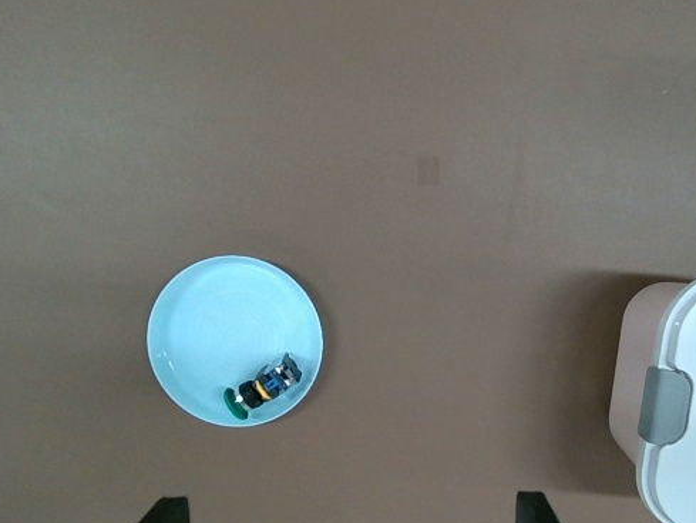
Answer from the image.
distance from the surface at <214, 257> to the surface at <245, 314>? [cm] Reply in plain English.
The 3D distance between the surface at <214, 257> and the surface at <245, 314> comes to 6.9 centimeters.

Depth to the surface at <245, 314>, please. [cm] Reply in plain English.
The surface at <245, 314> lies at roughly 60.1 centimeters from the camera.

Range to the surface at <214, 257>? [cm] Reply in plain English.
The surface at <214, 257> sits 60.0 centimeters from the camera.

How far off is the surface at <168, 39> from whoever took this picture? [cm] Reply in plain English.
From the lens, the surface at <168, 39> is about 58.7 centimeters away.

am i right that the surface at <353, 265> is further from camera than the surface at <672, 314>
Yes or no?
yes

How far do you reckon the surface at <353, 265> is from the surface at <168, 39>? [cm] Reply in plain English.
Measured in 3D, the distance from the surface at <353, 265> to the surface at <168, 39> is 29.6 centimeters.

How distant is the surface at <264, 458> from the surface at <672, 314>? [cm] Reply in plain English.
The actual distance between the surface at <672, 314> and the surface at <264, 458> is close to 44.1 centimeters.

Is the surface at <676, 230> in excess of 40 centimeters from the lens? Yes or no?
yes

